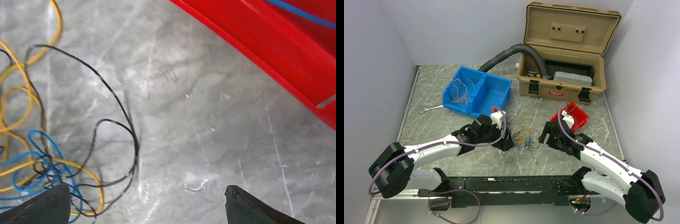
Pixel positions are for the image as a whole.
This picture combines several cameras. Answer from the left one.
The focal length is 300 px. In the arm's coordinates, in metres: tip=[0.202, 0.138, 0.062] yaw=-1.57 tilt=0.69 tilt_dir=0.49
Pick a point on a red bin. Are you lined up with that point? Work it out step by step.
Red bin: pixel (330, 63)
Spot straight below the gripper: (178, 159)
Gap right in the image ~ 0.074 m
Gap up in the image ~ 0.059 m
Image right, in the arm's axes = (cos(yaw), sin(yaw)) = (cos(-1.57), sin(-1.57)) = (0.001, -1.000)
Image up, in the arm's axes = (-sin(yaw), cos(yaw)) = (1.000, 0.001)
Move = gap right * image right + gap up * image up = 0.074 * (0.001, -1.000) + 0.059 * (1.000, 0.001) = (0.059, -0.074) m
New position = tip + move = (0.202, 0.138) + (0.059, -0.074) = (0.261, 0.064) m
Length of the move = sqrt(0.059**2 + (-0.074)**2) = 0.095 m
Lined up (within 0.02 m)? 0.095 >= 0.02, so no
